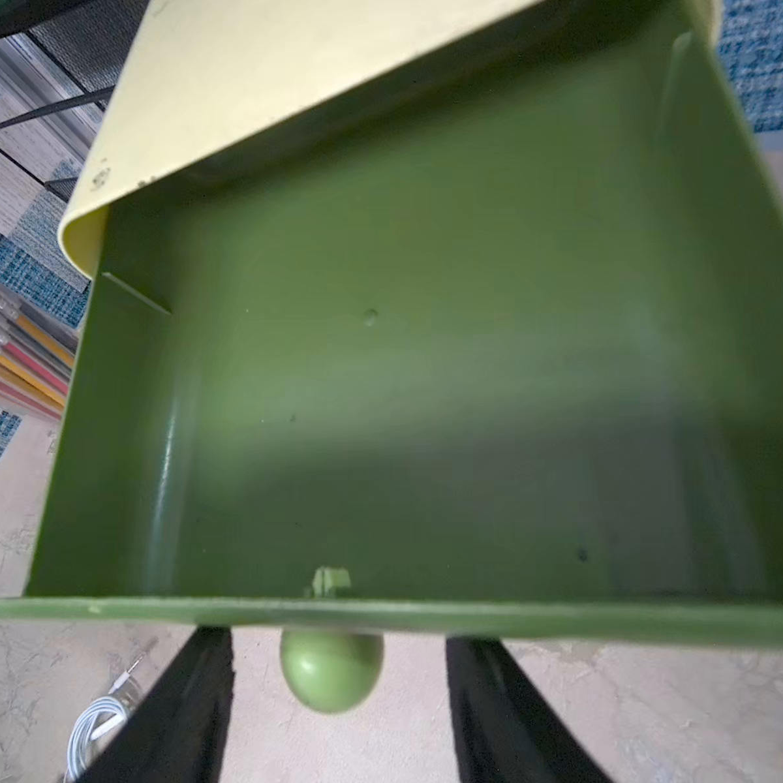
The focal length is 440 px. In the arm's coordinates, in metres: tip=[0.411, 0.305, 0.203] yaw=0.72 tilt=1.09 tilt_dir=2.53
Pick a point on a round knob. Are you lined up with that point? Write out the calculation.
Round knob: pixel (330, 671)
Spot straight below the gripper: (343, 638)
Error right in the image ≈ -0.005 m
Error up in the image ≈ -0.005 m
Image right, in the arm's axes = (cos(yaw), sin(yaw)) = (cos(0.72), sin(0.72)) = (0.752, 0.659)
Image up, in the arm's axes = (-sin(yaw), cos(yaw)) = (-0.659, 0.752)
Move = error right · image right + error up · image up = -0.005 · (0.752, 0.659) + (-0.005) · (-0.659, 0.752) = (0.000, -0.007) m
Goal = tip + move = (0.411, 0.305) + (0.000, -0.007) = (0.411, 0.298) m
Length of the move = √(0.000² + (-0.007)²) = 0.007 m
Lined up (within 0.02 m)? 0.007 < 0.02, so yes
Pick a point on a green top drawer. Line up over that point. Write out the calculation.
Green top drawer: pixel (467, 372)
Spot straight below the gripper: (343, 638)
Error right in the image ≈ 0.033 m
Error up in the image ≈ 0.064 m
Image right, in the arm's axes = (cos(yaw), sin(yaw)) = (cos(0.72), sin(0.72)) = (0.752, 0.659)
Image up, in the arm's axes = (-sin(yaw), cos(yaw)) = (-0.659, 0.752)
Move = error right · image right + error up · image up = 0.033 · (0.752, 0.659) + 0.064 · (-0.659, 0.752) = (-0.017, 0.070) m
Goal = tip + move = (0.411, 0.305) + (-0.017, 0.070) = (0.394, 0.375) m
Length of the move = √((-0.017)² + 0.070²) = 0.072 m
Already lined up (within 0.02 m)? 0.072 ≥ 0.02, so no
